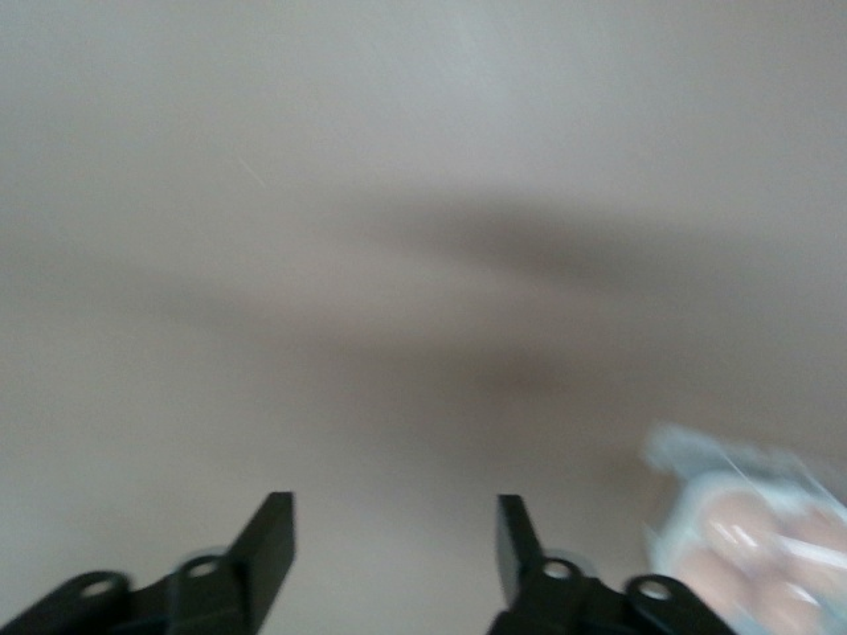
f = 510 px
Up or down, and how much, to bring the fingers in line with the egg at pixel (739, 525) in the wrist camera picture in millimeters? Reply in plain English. Move 73 mm down.
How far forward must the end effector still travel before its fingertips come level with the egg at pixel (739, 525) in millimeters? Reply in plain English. It's 138 mm.
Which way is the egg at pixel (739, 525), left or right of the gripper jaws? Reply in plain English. Should be right.
